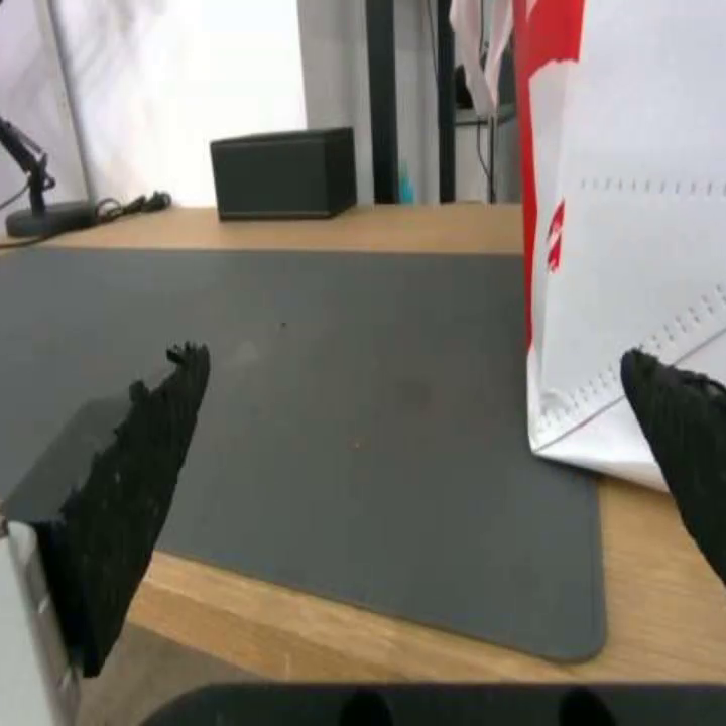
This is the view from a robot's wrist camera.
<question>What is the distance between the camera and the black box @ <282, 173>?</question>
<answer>Estimated at 750mm.</answer>
